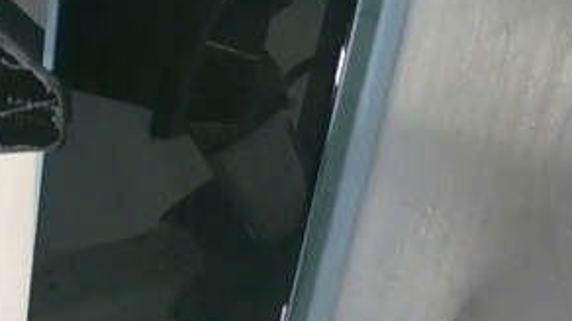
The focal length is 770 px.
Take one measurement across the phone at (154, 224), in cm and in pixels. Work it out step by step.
Real span ~ 7.1 cm
Edge pixels: (39, 199), (342, 265)
Apparent span = sqrt((342 - 39)**2 + (265 - 199)**2) = 310 px
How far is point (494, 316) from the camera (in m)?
0.148
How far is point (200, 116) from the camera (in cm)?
15.0
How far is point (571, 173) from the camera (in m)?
0.135
